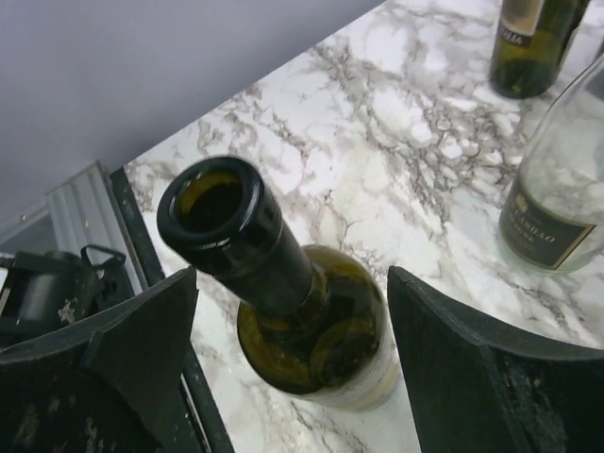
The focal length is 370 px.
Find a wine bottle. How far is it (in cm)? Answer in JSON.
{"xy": [535, 28], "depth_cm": 35.2}
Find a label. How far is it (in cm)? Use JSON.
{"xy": [544, 238], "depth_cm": 27.8}
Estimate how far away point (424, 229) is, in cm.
38.5
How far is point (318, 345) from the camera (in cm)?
15.4
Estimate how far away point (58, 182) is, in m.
0.563
